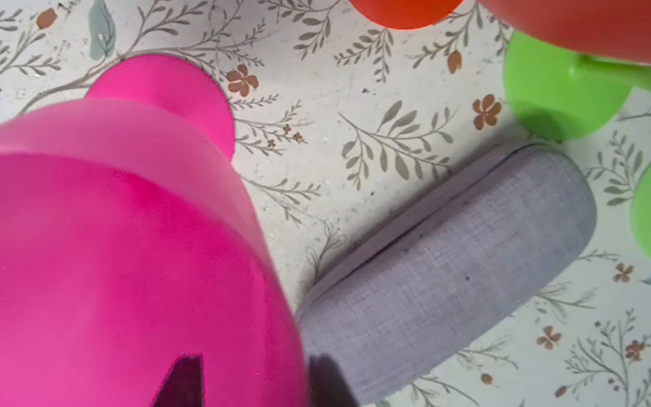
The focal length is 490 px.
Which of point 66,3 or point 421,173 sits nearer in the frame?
point 66,3

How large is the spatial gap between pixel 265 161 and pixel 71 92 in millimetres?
97

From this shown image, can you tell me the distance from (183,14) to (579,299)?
268 millimetres

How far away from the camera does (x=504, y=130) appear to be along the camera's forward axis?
0.891 ft

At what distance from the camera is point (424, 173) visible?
26.8 centimetres

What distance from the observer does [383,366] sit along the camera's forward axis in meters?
0.258

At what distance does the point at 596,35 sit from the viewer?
9.9cm

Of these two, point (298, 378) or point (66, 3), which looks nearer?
point (298, 378)

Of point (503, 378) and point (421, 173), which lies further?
point (503, 378)

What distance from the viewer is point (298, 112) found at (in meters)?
0.240

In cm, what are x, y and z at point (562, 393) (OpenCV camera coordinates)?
(13.7, 10.0, 34.1)

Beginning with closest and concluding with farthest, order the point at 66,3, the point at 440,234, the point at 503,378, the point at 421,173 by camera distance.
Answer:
the point at 66,3 → the point at 440,234 → the point at 421,173 → the point at 503,378

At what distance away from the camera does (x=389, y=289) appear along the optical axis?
0.808 ft

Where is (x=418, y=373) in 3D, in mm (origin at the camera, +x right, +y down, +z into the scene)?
(42, 74, 266)

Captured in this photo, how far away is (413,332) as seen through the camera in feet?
0.830

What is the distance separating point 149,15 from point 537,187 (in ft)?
0.638

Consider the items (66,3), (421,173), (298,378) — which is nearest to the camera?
(298,378)

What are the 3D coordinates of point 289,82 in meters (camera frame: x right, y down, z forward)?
(-0.019, -0.055, 0.233)

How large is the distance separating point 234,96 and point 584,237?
0.596 ft

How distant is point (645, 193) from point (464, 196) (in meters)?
0.123

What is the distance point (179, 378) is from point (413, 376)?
0.194 m

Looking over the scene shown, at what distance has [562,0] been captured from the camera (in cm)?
9.7

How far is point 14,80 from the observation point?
0.200m
